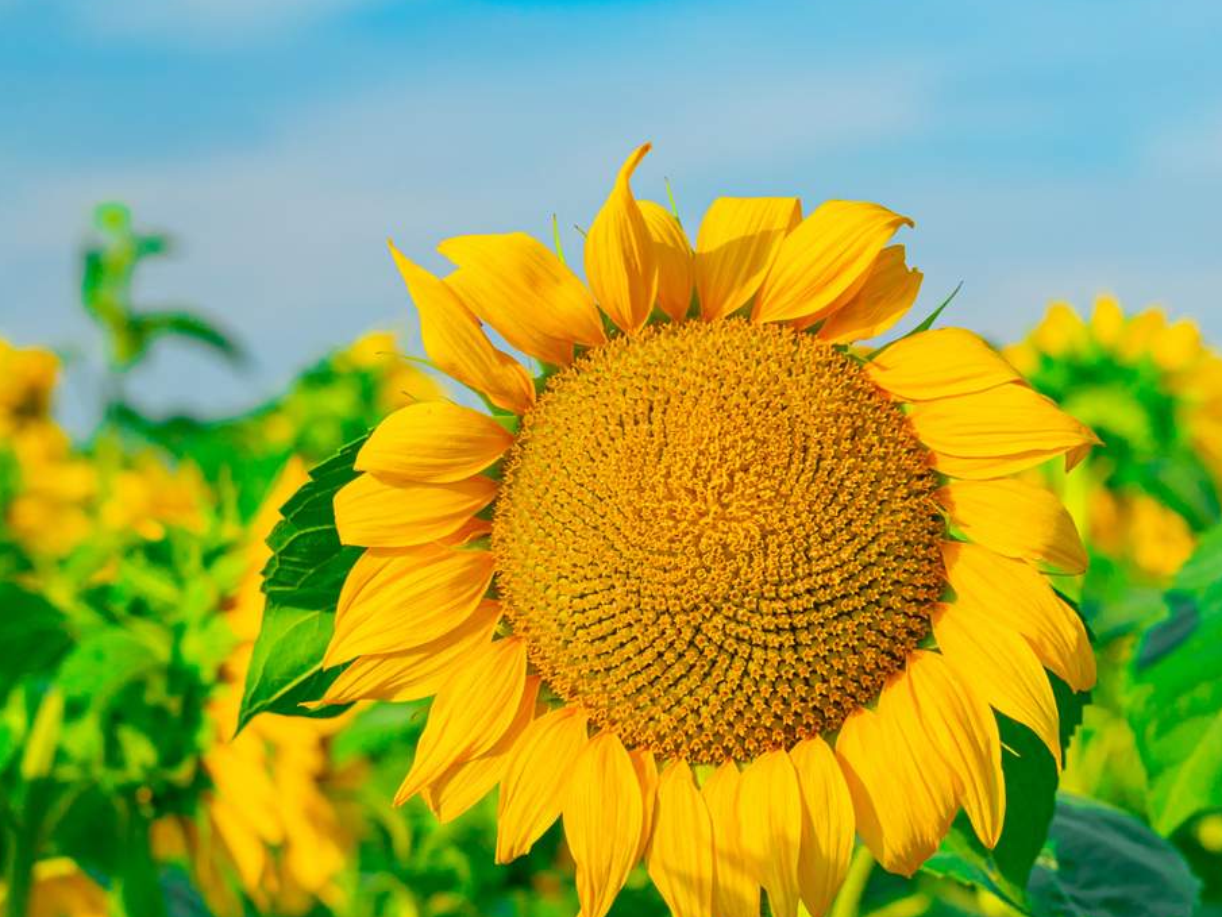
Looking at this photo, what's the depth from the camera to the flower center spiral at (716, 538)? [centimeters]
~70.5 centimetres
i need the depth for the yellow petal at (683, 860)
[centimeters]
~71.1 centimetres
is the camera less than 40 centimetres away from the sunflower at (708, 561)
no
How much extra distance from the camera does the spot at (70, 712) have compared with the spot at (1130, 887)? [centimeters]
~20.4 centimetres
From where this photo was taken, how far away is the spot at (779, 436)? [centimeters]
~71.3 centimetres
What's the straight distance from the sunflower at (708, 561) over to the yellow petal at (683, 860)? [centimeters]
~8.0 centimetres
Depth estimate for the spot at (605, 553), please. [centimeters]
~70.7 centimetres
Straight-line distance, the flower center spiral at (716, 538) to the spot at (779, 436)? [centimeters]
~3.3 centimetres
